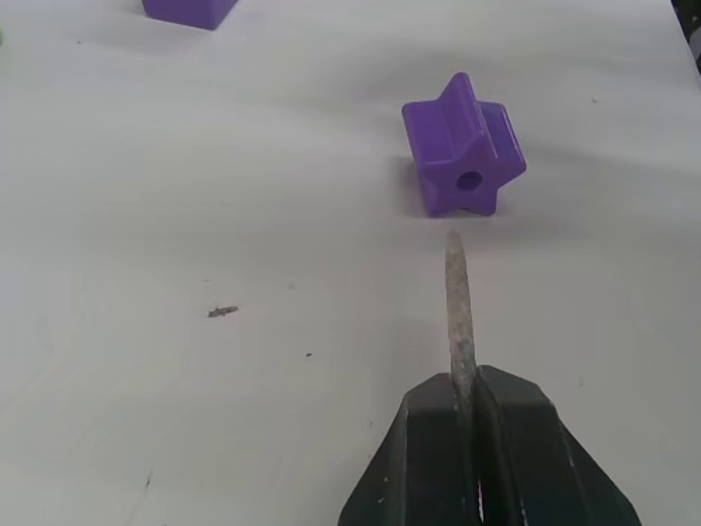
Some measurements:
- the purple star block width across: 3 cm
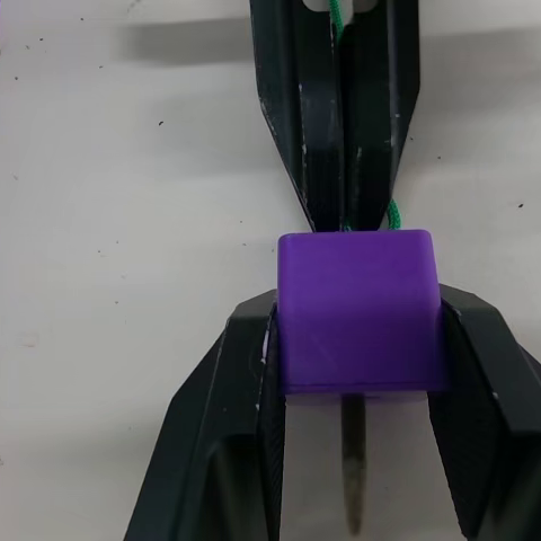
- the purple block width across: 3 cm
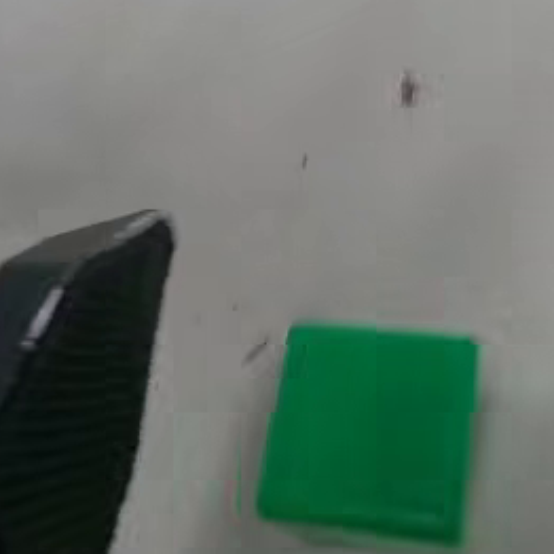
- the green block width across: 3 cm
